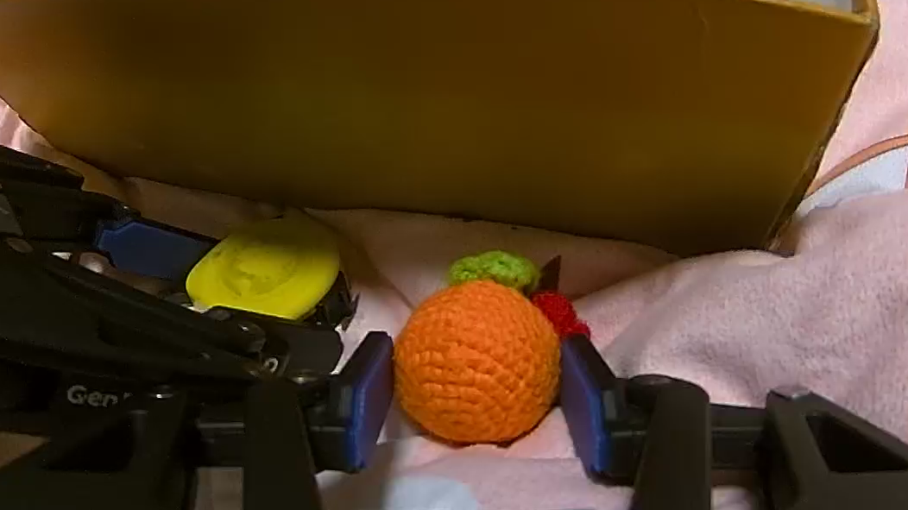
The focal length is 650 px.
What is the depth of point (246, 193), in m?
0.219
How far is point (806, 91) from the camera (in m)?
0.108
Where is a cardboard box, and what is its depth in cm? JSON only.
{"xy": [670, 116], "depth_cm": 12.6}
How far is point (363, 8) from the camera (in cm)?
12.1
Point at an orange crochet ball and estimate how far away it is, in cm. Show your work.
Position in the image: (473, 353)
Opposite edges: (476, 280), (476, 442)
Apparent size = 442 - 280 = 162 px
True size ≈ 3.2 cm
Depth = focal length · true size / apparent size = 650 · 3.2 / 162 = 12.8 cm
